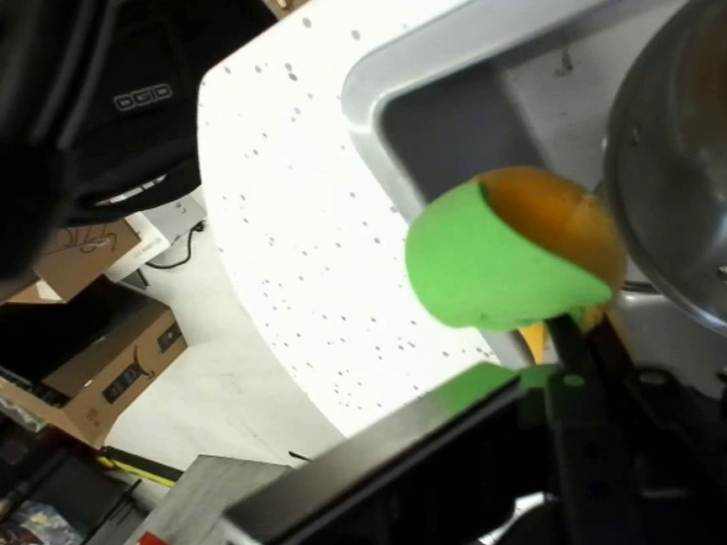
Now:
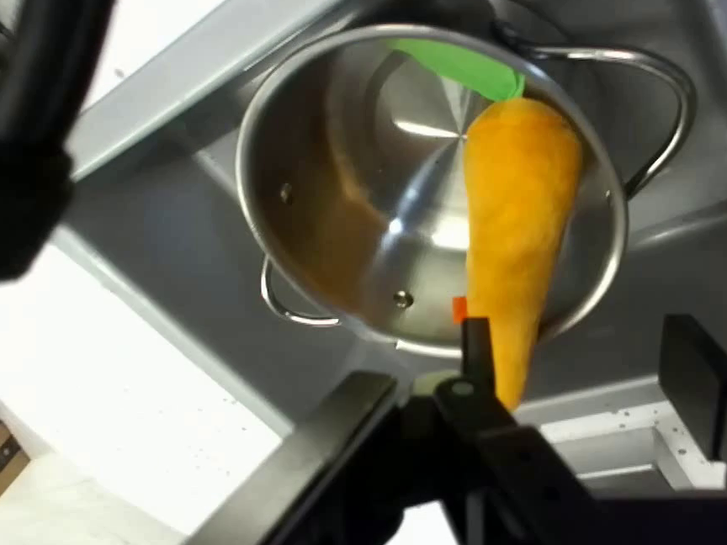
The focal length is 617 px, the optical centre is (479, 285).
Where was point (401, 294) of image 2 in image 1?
[726, 271]
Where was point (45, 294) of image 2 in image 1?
[320, 208]
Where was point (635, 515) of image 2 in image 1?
on the gripper
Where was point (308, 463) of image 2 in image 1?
on the gripper
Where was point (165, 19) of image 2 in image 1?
out of view
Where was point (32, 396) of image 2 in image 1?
[269, 306]
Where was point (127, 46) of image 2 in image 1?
out of view
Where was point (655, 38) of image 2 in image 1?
out of view
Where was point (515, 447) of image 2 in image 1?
on the gripper
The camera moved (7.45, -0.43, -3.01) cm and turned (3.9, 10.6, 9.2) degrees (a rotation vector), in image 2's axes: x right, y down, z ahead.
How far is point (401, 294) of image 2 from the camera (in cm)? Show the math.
In image 1: (726, 271)
Lens distortion: small
Without the rotation = (726, 271) rotated by (-3.9, -10.6, -9.2) degrees = (600, 284)
Disparity in x = 600 − 401 = 199 px
Pixels from centre = 600 − 479 = 121 px
Depth = (focal length × move right − pixels from centre × move ahead) / disparity = (617 × 7.45 − 121 × (-3.01)) / 199 = (4596.65 − (-364.21)) / 199 = 4960.86 / 199 = 24.9 cm
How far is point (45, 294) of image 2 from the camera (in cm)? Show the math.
In image 1: (320, 208)
Lens distortion: small
Without the rotation = (320, 208) rotated by (-3.9, -10.6, -9.2) degrees = (184, 284)
Disparity in x = 184 − 45 = 139 px
Pixels from centre = 184 − 479 = -295 px
Depth = (focal length × move right − pixels from centre × move ahead) / disparity = (617 × 7.45 − (-295) × (-3.01)) / 139 = (4596.65 − 887.95) / 139 = 3708.7 / 139 = 26.7 cm
